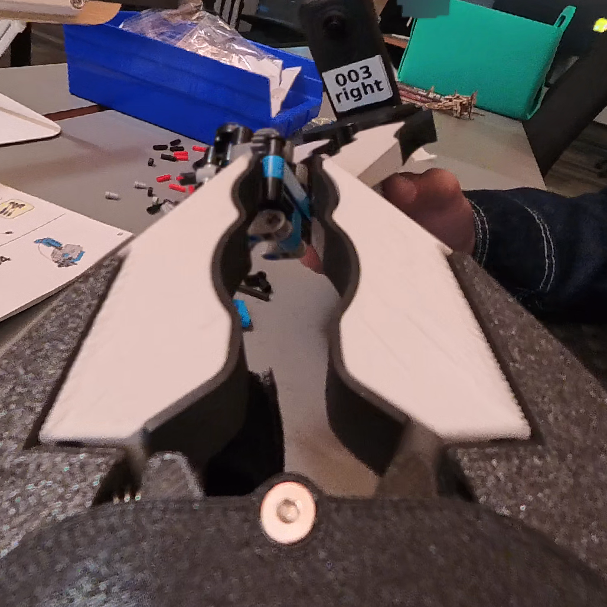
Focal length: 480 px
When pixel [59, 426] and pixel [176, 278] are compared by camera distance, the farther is pixel [176, 278].
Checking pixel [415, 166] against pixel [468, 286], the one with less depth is pixel [468, 286].
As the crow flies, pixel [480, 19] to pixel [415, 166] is 82 centimetres.
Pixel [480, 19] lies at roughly 117 centimetres from the camera.
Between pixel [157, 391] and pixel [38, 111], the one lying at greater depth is pixel [38, 111].
